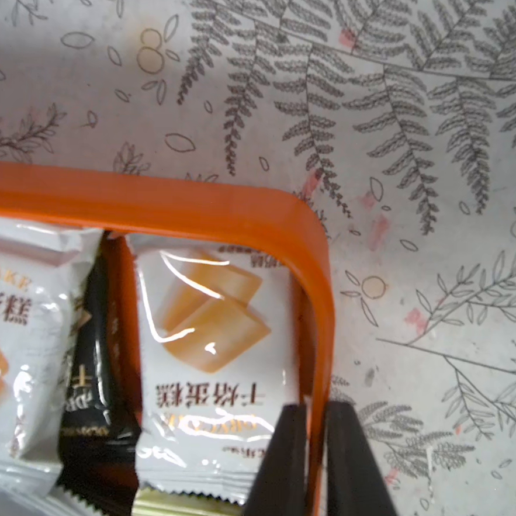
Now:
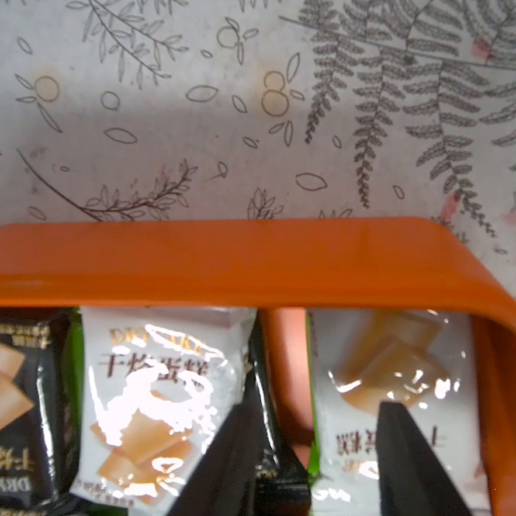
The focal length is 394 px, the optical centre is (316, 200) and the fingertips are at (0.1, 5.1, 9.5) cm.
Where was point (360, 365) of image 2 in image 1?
[183, 314]
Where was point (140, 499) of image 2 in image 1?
out of view
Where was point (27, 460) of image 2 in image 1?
out of view
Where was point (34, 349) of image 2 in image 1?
out of view
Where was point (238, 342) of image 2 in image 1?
[68, 283]
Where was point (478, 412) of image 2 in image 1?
[299, 375]
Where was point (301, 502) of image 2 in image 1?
[128, 464]
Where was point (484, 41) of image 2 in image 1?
[351, 32]
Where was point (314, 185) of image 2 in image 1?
[182, 147]
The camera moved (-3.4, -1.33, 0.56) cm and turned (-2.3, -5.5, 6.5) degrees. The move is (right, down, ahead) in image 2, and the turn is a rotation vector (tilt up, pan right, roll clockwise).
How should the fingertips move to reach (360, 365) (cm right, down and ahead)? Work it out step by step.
Match in image 1: (183, 314)
Lens distortion: small
With the camera's turn undone = (183, 314) rotated by (2.3, 5.5, -6.5) degrees = (237, 306)
Parallax in x = 237 - 360 = -123 px
Pixels from centre = 237 - 316 = -79 px
Depth = (focal length × move right - pixels from centre × move ahead) / parallax = (394 × (-3.4) - (-79) × 0.56) / (-123) = (-1339.6 - (-44.24)) / (-123) = -1295.36 / (-123) = 10.5 cm
Right of the camera ≈ 1.2 cm
Down from the camera ≈ 4.2 cm
Offset = (right, down, depth) - fingertips = (1.2, 4.2, 10.5) - (0.1, 5.1, 9.5) = (1.1, -0.9, 1.0) cm
Would closing now pinch that exact spot? maybe
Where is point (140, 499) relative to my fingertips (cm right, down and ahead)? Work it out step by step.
Match in image 1: out of view, so can't triangulate
Depth ≈ 11.6 cm
Right of the camera ≈ -5.2 cm
Down from the camera ≈ 8.3 cm
Offset = (right, down, depth) - fingertips = (-5.2, 8.3, 11.6) - (0.1, 5.1, 9.5) = (-5.3, 3.2, 2.1) cm
Would closing now pinch that exact spot? no
